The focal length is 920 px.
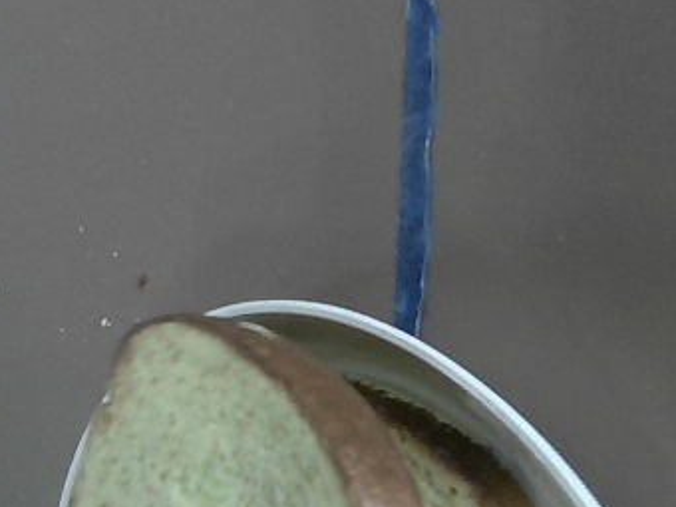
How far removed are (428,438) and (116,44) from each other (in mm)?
180

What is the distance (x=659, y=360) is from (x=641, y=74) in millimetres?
62

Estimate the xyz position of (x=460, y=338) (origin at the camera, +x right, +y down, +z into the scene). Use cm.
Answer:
(3.0, 2.1, 23.5)

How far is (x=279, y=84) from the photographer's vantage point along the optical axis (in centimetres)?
26.9

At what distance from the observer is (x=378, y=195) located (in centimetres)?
24.9

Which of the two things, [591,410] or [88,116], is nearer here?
[591,410]

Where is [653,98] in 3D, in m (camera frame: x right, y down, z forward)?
(0.069, -0.034, 0.205)

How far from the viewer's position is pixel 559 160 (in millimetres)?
218

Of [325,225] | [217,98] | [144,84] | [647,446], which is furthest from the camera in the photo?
[144,84]

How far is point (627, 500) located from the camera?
0.692 ft

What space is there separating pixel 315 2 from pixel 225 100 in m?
0.044

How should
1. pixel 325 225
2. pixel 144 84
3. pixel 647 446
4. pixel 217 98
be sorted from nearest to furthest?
1. pixel 647 446
2. pixel 325 225
3. pixel 217 98
4. pixel 144 84

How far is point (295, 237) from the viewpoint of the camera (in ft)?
0.874

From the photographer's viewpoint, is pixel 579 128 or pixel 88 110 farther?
pixel 88 110

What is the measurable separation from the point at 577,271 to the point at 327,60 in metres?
0.092

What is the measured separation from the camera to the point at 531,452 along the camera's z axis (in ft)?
0.692

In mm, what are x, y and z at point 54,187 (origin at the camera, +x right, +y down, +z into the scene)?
(-106, -24, 336)

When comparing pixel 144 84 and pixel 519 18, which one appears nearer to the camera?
pixel 519 18

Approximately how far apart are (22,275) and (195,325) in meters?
0.198

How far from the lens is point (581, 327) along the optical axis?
0.216 metres

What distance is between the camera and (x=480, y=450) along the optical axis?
215 mm

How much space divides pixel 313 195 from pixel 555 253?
0.074m

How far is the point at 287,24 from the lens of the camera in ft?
0.875
